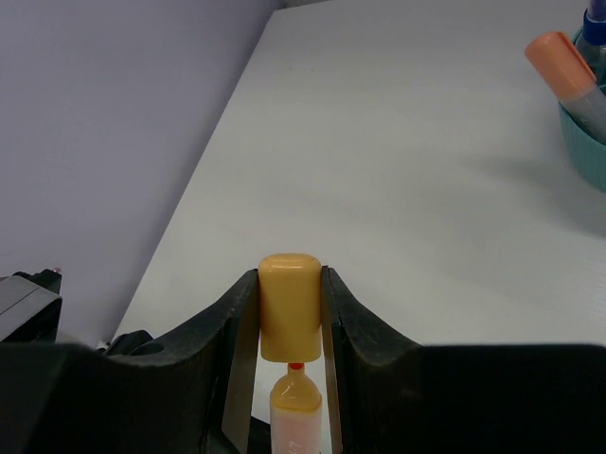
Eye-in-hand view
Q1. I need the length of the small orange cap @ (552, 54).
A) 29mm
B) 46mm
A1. B) 46mm

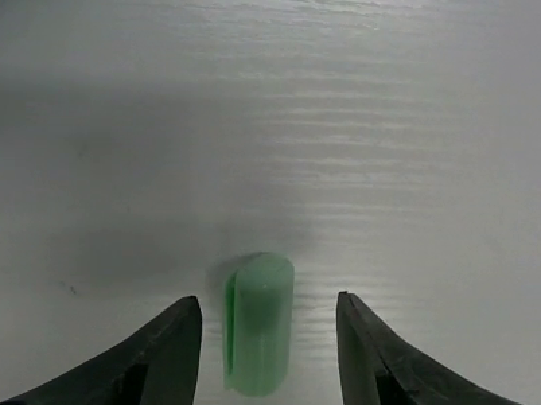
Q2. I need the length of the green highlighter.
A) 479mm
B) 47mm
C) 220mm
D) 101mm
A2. B) 47mm

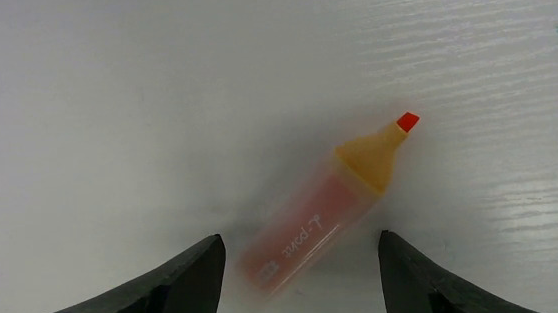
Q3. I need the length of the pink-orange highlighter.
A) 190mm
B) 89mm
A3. B) 89mm

